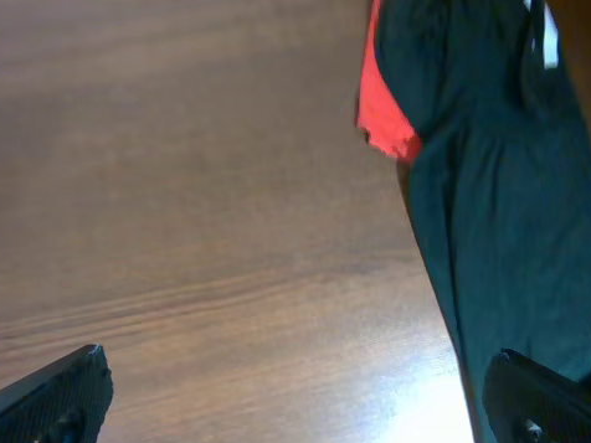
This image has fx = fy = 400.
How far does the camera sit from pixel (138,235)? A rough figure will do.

415 millimeters

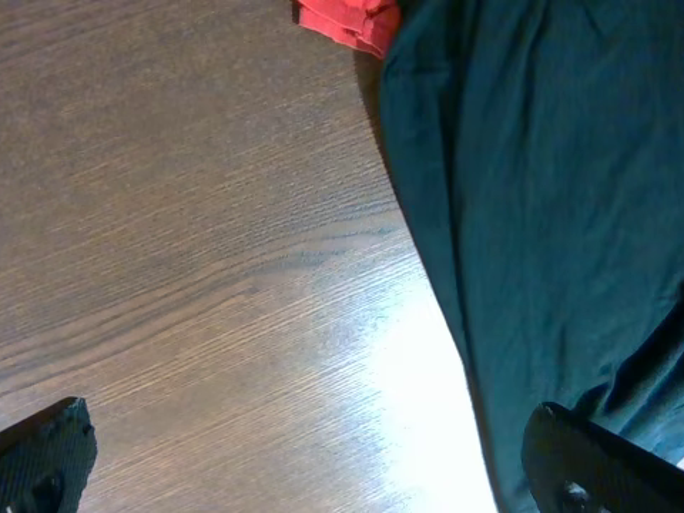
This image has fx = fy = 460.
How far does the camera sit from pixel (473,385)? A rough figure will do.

347 millimeters

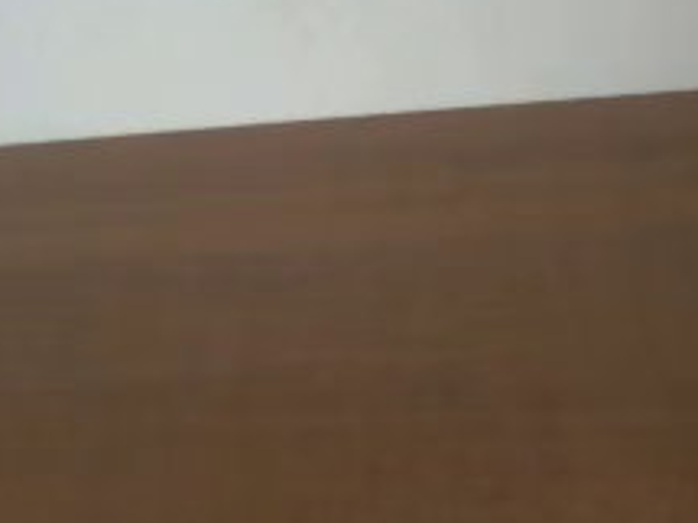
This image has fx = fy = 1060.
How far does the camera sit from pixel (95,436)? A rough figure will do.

401 millimeters

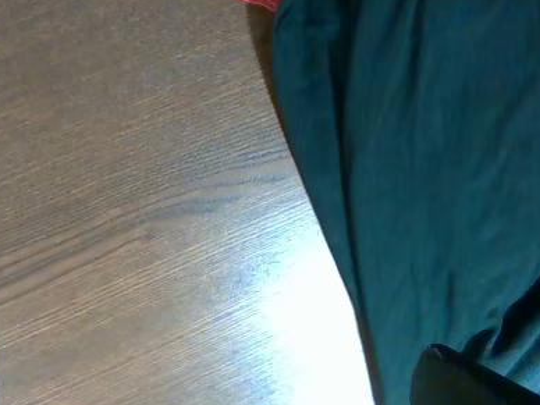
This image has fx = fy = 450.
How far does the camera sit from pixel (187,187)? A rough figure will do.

290 millimeters

